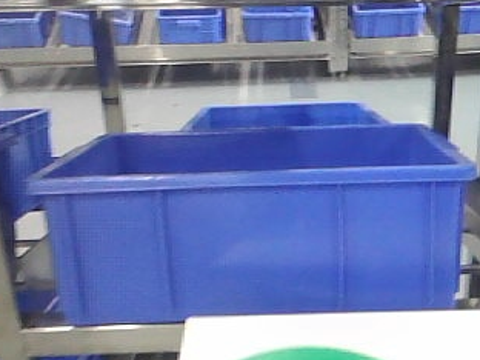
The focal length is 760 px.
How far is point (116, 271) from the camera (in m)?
0.817
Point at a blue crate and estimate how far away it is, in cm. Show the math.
Pixel: (266, 220)
Edges: (50, 231), (460, 215)
Size in pixels = √((460 − 50)² + (231 − 215)²) = 410 px
Physical size ≈ 43.5 cm
Depth = focal length × physical size ÷ size in pixels = 760 × 43.5 ÷ 410 = 80.6 cm
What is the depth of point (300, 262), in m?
0.822
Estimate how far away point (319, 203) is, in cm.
80.0
